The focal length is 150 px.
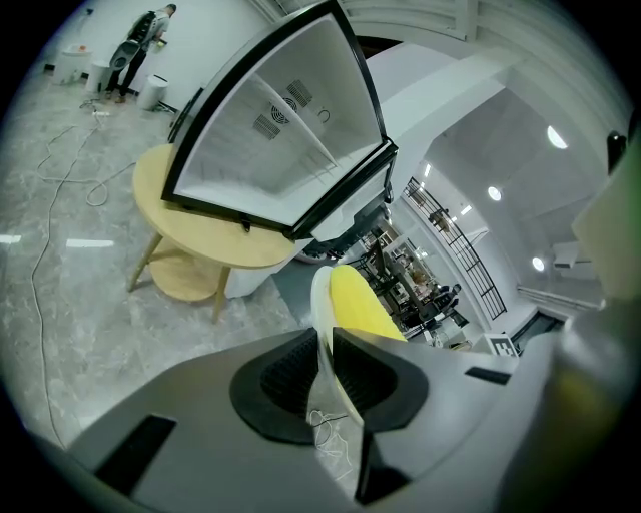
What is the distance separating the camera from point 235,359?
0.061 m

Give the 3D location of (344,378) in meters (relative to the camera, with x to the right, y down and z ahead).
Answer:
(0.016, 0.088, 0.091)

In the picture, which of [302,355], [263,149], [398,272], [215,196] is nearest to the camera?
[302,355]

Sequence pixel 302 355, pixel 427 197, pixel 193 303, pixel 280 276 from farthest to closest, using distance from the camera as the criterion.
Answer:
pixel 427 197, pixel 280 276, pixel 193 303, pixel 302 355

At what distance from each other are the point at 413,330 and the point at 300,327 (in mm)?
3794

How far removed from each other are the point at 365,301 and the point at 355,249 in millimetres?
2990

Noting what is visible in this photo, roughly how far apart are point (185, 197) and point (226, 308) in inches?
34.84

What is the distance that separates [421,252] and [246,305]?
5879 millimetres

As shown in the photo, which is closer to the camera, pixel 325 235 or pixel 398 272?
pixel 325 235

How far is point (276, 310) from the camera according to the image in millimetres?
983

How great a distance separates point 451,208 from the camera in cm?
464.5

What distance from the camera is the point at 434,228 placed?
16.050ft

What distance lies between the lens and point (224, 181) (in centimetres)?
35.8

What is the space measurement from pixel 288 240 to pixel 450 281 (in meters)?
6.401

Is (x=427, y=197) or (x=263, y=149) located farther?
(x=427, y=197)

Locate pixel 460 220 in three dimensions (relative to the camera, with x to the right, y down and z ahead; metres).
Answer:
(5.311, -1.357, 4.555)

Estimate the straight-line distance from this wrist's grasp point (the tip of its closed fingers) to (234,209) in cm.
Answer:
37.0

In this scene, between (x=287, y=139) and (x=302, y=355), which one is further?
(x=287, y=139)

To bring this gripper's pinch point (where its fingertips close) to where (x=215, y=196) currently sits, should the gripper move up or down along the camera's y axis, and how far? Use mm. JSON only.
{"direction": "up", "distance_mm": 193}

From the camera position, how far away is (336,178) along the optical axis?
1.524 ft

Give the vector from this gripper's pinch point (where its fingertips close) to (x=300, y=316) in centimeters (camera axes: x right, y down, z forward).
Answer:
(-15.1, 35.4, 86.9)

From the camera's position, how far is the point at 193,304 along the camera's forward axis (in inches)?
28.53

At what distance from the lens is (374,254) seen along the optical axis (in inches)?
77.26

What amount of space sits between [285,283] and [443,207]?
256.22 inches

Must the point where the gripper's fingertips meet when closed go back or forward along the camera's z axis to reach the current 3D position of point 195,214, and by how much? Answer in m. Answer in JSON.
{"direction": "forward", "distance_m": 0.180}

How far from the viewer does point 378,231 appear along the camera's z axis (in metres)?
5.683

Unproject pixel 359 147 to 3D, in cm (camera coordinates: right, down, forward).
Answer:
(12.0, -35.3, 42.4)
